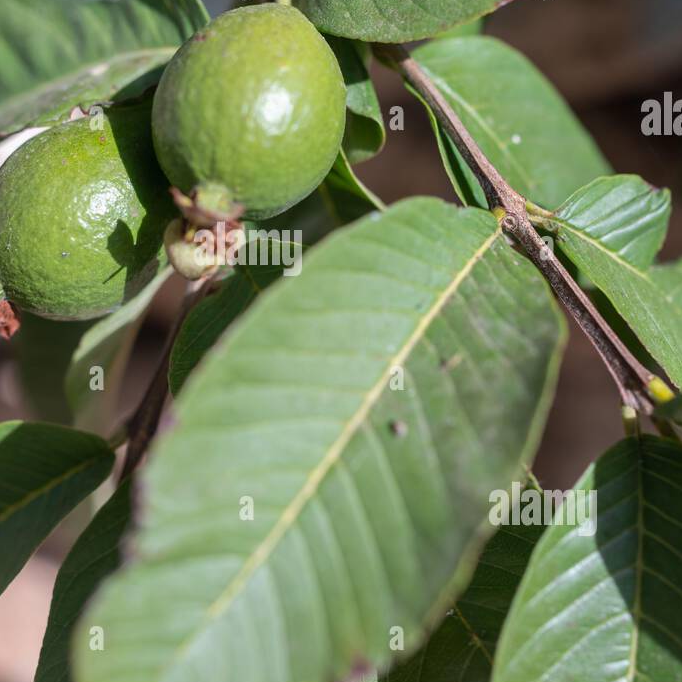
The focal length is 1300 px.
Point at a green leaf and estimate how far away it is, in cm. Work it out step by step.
Pixel: (334, 459)
Endpoints: (158, 678), (506, 245)
Apparent size = sqrt((506 - 158)**2 + (678 - 245)**2) = 556 px
Actual size ~ 8.6 cm
Depth = focal length * actual size / apparent size = 1300 * 8.6 / 556 = 20.1 cm
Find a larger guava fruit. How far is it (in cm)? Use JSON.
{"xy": [66, 225], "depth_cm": 23.2}
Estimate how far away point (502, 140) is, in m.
0.29
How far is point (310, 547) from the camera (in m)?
0.20
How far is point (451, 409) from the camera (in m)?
0.21
